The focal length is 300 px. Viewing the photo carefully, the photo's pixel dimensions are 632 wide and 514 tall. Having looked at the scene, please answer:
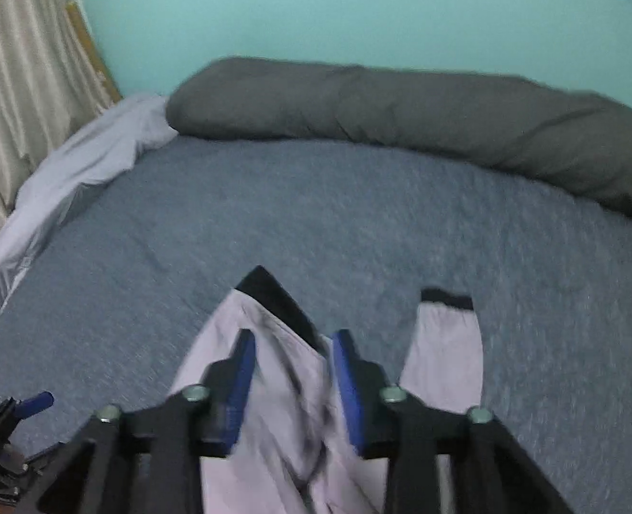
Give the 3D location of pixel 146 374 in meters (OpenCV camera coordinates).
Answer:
(-0.288, 0.204, 0.415)

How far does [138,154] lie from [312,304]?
0.967 metres

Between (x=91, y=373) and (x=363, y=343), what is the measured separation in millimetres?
513

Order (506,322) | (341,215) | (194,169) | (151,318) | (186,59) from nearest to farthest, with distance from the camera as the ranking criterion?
(506,322) → (151,318) → (341,215) → (194,169) → (186,59)

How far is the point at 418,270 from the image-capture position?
0.500m

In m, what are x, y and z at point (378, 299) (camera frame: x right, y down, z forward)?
(0.104, 0.069, 0.476)

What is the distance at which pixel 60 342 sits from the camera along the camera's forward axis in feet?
1.495

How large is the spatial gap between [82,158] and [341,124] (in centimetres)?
103.2

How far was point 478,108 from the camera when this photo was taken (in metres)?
0.606

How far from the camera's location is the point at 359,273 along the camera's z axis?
20.13 inches

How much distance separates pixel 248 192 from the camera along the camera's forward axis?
70.3 cm

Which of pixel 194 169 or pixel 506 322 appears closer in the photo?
pixel 506 322

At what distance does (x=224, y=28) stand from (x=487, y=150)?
1065 mm

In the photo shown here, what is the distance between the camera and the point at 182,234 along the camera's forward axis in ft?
2.112

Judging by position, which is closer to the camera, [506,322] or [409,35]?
[506,322]

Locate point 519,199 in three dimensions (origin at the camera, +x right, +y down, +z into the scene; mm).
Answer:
(494, -139, 575)

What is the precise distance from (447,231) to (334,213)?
0.782 ft

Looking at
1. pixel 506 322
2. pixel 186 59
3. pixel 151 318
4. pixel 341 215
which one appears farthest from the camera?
pixel 186 59

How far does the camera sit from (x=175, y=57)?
104.6 cm

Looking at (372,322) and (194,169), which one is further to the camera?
(194,169)

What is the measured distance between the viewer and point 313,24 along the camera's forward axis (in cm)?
78.4

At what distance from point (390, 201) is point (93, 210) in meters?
0.920

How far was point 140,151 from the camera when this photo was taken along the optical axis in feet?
3.148
